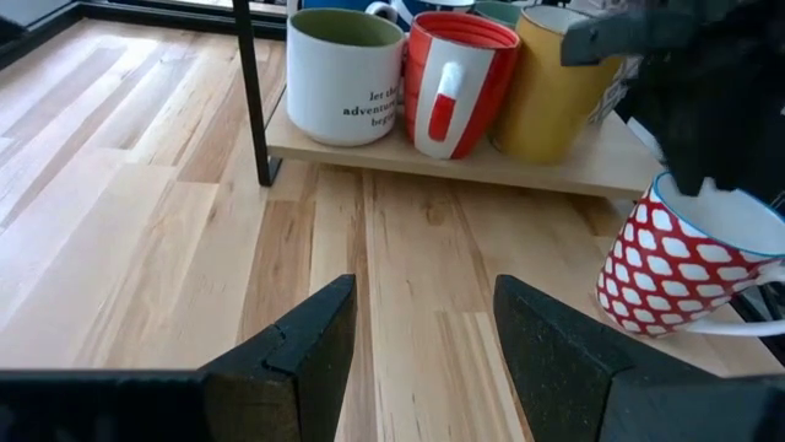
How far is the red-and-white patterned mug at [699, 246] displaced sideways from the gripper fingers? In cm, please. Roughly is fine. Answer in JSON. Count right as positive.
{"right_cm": 17}

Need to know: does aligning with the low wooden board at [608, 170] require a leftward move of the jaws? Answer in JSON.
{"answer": false}

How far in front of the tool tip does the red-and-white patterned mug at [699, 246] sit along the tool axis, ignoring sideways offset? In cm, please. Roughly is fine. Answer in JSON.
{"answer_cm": 12}

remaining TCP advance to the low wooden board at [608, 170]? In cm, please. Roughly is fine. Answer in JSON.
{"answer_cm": 30}

